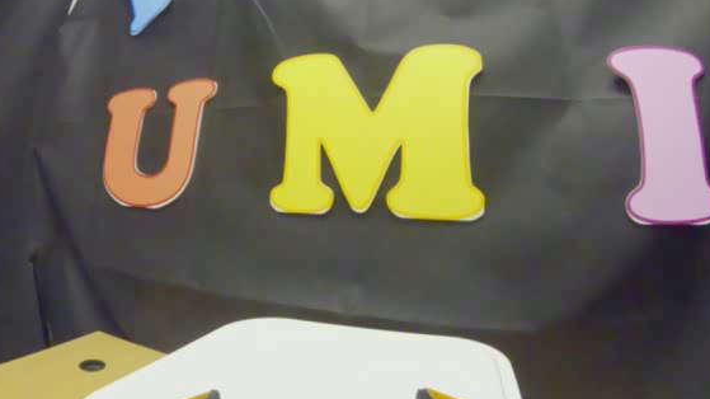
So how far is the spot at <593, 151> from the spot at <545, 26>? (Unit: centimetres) ~23.9 cm
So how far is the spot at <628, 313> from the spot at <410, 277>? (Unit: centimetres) ~34.5 cm
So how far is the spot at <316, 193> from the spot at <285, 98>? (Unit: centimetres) ~19.8 cm
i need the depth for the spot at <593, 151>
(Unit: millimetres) About 498 mm.
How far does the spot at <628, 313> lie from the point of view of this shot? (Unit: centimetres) The depth is 47.4 cm.
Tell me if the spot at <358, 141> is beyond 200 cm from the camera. No.
